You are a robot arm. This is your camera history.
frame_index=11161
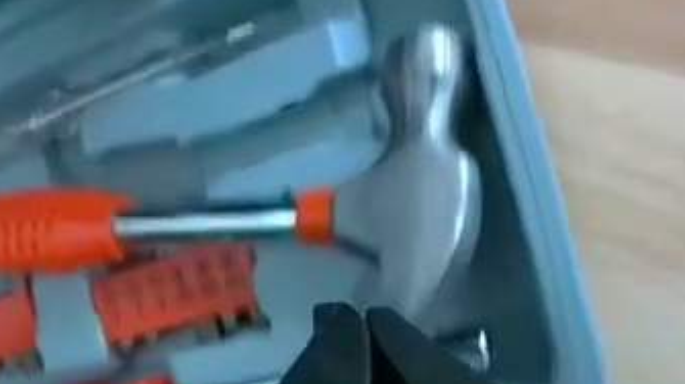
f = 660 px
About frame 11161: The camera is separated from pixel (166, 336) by 170 mm.
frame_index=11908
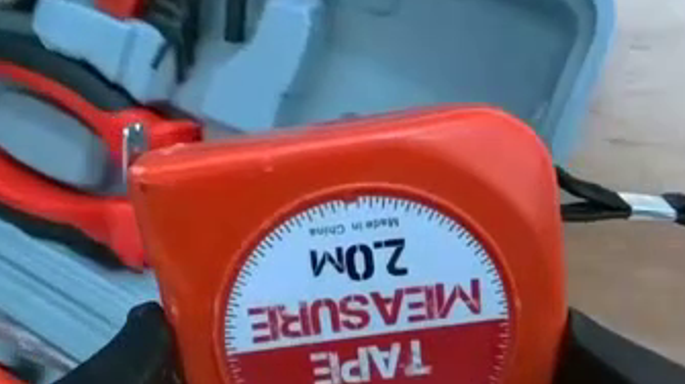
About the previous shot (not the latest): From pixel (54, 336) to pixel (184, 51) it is 85 mm.
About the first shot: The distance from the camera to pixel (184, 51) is 171 mm.
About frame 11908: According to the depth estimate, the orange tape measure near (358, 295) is 92 mm from the camera.
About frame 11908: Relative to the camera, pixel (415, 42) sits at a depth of 166 mm.
